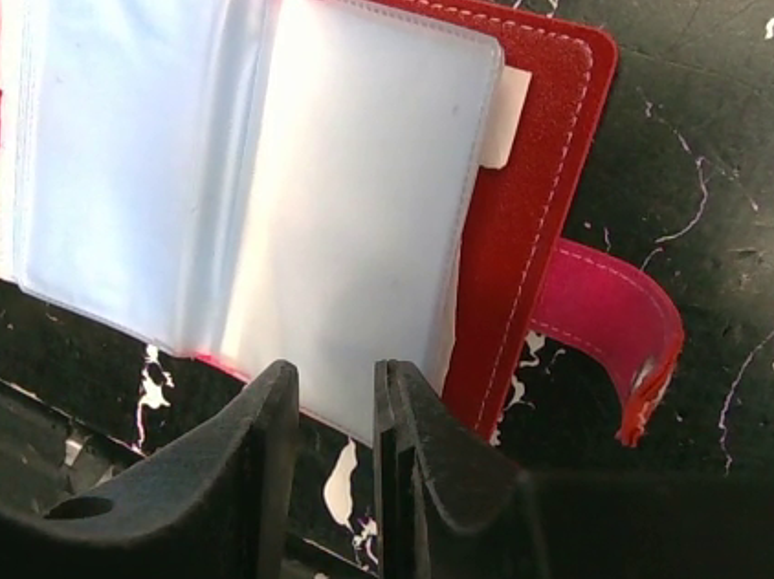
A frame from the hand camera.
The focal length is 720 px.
- sideways move to the red cover at (521, 202) (metres; count right as positive): +0.039
- the card holder at (235, 162) fingertip range (metres): 0.055
- fingertip plane to the red cover at (521, 202) (metres): 0.025
- range to the strap at (598, 305) from gripper tips (metres): 0.055
